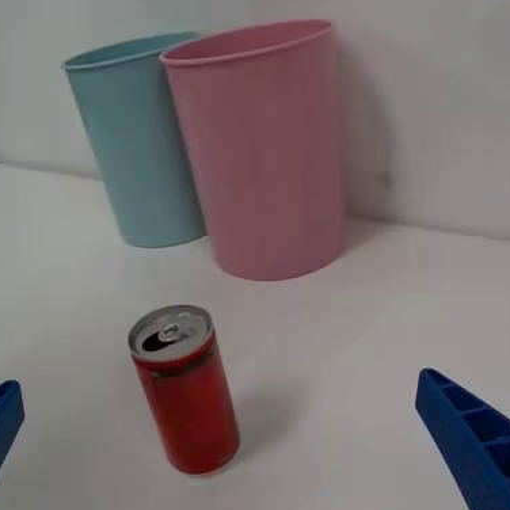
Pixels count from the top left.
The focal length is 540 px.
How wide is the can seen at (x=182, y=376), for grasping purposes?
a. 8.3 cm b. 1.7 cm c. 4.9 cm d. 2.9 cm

c

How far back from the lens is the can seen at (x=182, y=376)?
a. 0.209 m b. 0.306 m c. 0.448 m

b

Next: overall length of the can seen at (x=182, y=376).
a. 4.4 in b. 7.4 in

a

